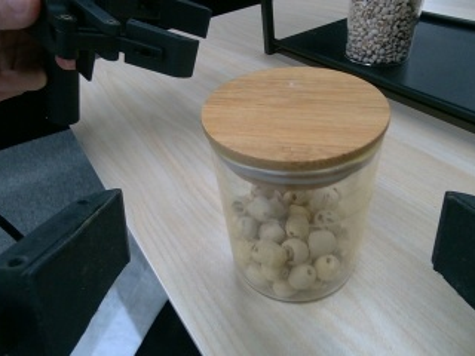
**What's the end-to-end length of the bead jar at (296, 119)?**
Maybe 10.9cm.

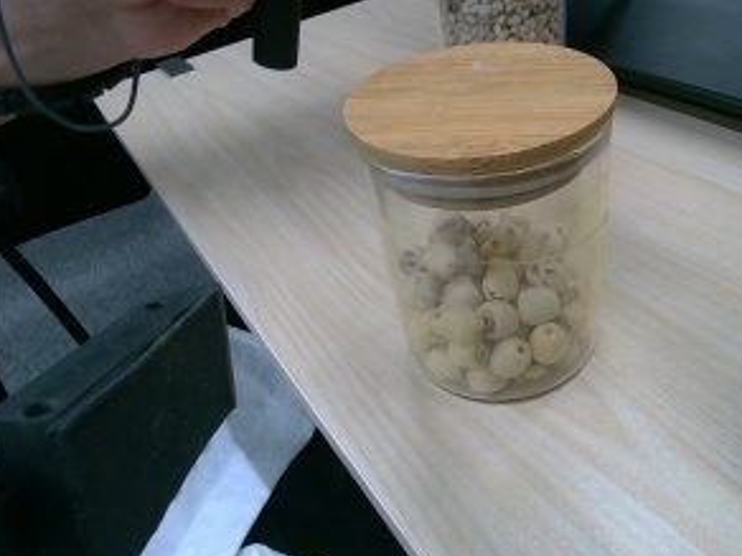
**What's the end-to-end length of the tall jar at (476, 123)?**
Maybe 10.9cm.

